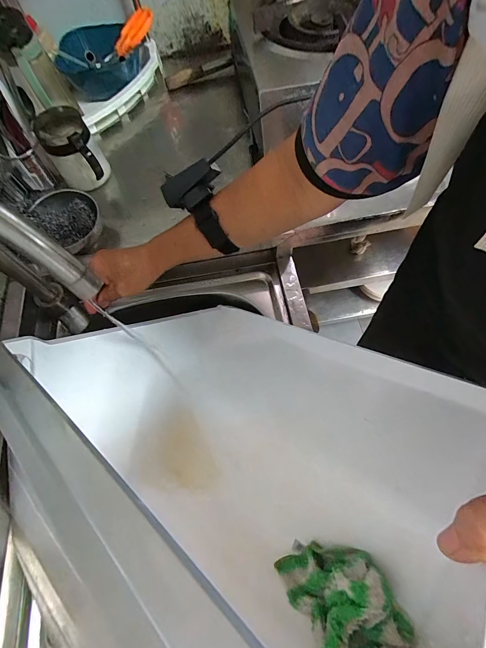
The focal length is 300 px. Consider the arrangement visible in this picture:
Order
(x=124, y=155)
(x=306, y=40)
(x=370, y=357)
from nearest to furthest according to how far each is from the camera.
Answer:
(x=370, y=357), (x=306, y=40), (x=124, y=155)

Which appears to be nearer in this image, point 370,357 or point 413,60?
point 413,60

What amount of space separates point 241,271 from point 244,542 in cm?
40.1

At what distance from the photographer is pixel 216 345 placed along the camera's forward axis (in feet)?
1.583

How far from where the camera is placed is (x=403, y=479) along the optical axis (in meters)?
0.308

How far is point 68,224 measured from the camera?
0.467 metres

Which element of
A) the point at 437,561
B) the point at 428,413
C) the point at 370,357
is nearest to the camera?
the point at 437,561

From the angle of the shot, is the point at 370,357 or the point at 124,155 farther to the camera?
the point at 124,155

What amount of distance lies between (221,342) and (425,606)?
0.367 m

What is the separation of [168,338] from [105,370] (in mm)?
97

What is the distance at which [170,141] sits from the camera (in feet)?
2.098

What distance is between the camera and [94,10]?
73.8 cm

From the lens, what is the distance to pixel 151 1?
642mm

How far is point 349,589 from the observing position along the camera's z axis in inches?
11.22

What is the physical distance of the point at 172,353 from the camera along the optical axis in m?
0.453

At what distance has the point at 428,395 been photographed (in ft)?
1.113

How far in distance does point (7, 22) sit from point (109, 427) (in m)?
0.634

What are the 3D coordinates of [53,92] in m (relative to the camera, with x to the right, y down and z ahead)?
(-0.363, -0.442, 0.581)

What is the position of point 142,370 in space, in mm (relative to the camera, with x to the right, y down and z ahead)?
(-142, 65, 427)

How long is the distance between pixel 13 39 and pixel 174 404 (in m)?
0.623

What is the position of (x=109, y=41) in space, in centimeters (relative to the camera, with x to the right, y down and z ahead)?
(-28.5, -60.5, 64.9)

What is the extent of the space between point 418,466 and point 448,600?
102 millimetres
